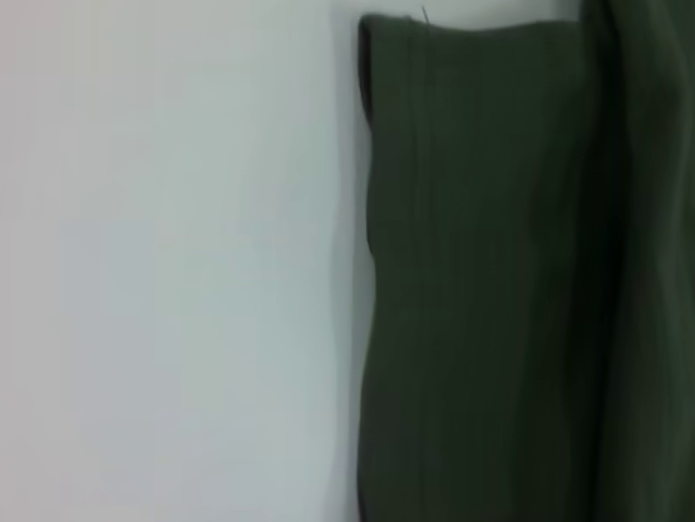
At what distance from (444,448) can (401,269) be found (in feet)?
0.159

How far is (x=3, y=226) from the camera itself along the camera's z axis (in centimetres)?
19.2

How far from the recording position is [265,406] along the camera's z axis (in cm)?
21.4

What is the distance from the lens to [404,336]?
0.237 m

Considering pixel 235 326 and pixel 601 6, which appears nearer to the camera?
pixel 235 326

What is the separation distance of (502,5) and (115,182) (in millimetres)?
138

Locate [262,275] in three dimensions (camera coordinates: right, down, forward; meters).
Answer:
(-0.021, 0.004, 0.221)

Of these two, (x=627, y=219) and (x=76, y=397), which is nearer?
(x=76, y=397)

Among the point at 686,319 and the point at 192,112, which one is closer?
the point at 192,112

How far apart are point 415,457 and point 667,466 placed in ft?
0.229

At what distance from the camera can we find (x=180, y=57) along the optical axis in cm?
22.2

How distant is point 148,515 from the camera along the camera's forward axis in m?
0.195

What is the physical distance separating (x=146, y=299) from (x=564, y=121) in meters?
0.143

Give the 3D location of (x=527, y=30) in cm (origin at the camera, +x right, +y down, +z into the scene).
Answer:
(5.4, -7.0, 28.0)

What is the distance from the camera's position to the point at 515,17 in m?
0.283

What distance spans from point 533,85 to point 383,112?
56mm

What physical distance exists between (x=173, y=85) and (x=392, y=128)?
6.2 cm

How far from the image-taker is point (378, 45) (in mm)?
251

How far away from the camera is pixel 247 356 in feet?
0.704

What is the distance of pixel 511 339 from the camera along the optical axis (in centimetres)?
25.4

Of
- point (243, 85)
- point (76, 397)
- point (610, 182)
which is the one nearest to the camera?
point (76, 397)

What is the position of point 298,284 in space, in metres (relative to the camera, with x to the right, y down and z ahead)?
(-0.012, 0.006, 0.226)

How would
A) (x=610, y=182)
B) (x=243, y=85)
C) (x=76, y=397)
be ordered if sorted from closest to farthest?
(x=76, y=397)
(x=243, y=85)
(x=610, y=182)
